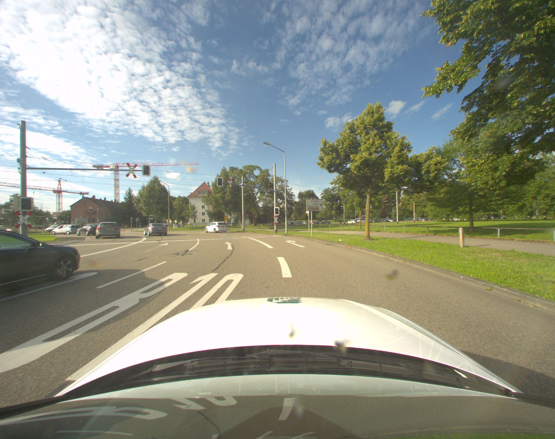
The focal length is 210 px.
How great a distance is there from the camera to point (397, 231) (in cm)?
1955

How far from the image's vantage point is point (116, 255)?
9224 mm

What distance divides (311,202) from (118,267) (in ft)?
49.6

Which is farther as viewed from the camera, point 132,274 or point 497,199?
point 497,199

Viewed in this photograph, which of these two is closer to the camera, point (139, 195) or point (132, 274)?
point (132, 274)

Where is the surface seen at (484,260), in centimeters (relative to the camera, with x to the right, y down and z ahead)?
(692, 140, 707)

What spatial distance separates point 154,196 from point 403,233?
1966 inches

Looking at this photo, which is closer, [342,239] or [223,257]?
[223,257]

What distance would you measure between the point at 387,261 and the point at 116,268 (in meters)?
9.20

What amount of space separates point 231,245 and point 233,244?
36.6 inches

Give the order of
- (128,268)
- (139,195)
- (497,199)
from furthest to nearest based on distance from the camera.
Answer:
1. (139,195)
2. (497,199)
3. (128,268)

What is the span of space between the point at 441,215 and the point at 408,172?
4651 centimetres

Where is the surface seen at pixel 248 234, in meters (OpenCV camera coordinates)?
(-4.01, 1.92, 25.23)

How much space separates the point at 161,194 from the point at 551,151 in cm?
5388

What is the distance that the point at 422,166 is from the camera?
12.0 m

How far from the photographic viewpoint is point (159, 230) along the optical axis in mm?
22695

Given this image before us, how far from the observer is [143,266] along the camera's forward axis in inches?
273

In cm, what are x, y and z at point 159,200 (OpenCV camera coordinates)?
(-2599, -373, 4422)

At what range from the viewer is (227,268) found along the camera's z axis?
6578 mm

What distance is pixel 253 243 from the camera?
557 inches

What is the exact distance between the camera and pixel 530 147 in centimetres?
580

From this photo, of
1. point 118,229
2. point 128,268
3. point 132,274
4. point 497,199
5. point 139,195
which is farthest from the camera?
point 139,195

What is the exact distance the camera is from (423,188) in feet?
41.9
